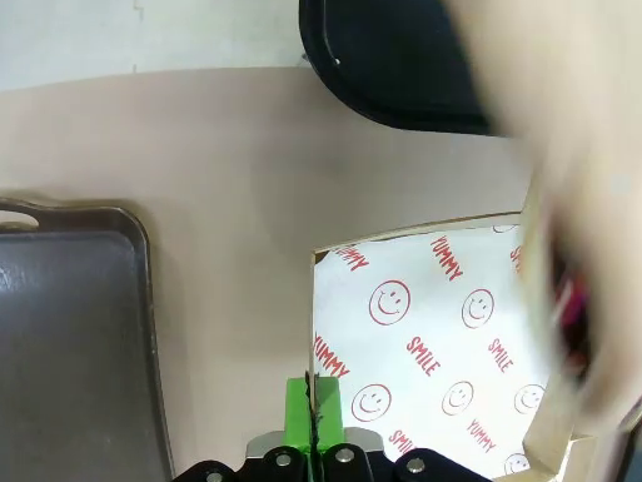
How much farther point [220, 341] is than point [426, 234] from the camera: 19.3cm.
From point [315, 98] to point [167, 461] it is 33.3cm.
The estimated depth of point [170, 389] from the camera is 35.4cm.
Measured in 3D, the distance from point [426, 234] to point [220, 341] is 24.1cm.
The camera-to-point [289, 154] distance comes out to 34.7cm.
